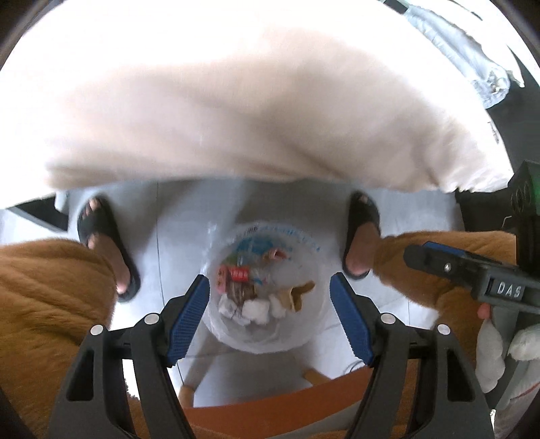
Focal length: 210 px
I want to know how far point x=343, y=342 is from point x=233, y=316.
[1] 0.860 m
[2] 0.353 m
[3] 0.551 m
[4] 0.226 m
2
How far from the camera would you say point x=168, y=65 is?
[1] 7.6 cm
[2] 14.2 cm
1
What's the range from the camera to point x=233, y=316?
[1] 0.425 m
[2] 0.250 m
1
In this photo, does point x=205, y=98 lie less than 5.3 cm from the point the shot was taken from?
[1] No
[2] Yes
1
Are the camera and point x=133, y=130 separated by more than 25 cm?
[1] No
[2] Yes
1
